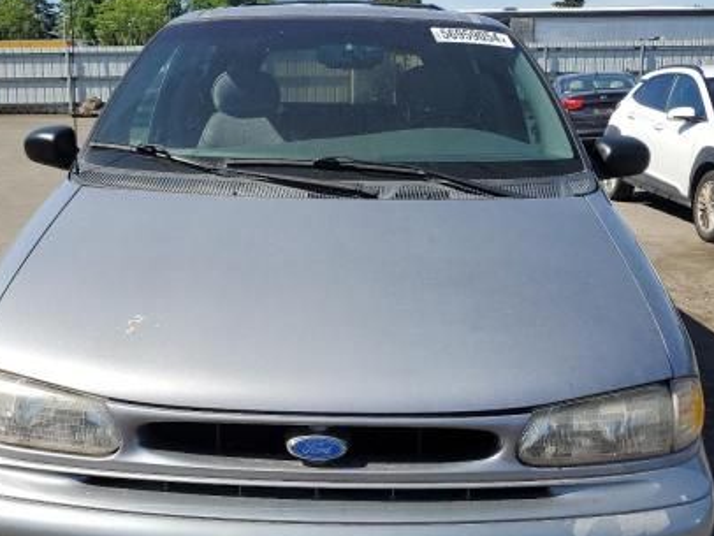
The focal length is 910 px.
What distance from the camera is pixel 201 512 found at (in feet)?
6.53

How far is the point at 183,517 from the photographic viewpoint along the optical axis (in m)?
1.98

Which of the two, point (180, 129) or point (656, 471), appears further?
point (180, 129)

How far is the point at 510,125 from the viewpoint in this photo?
3.43m

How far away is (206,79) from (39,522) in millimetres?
1982

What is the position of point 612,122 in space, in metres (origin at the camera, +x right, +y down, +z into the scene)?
(3.04, -1.73, 11.03)

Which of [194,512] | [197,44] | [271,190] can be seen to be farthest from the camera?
[197,44]

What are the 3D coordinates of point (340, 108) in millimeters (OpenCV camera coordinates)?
(-63, -589, 3389)

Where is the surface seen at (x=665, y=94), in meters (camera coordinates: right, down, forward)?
(3.37, -1.90, 10.19)

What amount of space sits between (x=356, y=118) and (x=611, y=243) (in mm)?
1101

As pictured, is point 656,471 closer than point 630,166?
Yes

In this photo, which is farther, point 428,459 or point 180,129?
point 180,129

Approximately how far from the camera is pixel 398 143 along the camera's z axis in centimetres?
326

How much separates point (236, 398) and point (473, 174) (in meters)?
1.37

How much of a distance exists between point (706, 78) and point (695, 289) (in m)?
3.57

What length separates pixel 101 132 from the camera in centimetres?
338

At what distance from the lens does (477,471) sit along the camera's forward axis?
6.72 ft

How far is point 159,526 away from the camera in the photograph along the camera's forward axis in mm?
1972

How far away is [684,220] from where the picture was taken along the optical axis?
10.0 meters

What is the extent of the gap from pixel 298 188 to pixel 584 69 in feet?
79.0

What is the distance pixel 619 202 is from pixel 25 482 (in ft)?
33.6

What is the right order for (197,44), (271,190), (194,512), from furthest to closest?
(197,44)
(271,190)
(194,512)

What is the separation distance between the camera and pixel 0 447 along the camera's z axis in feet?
6.94
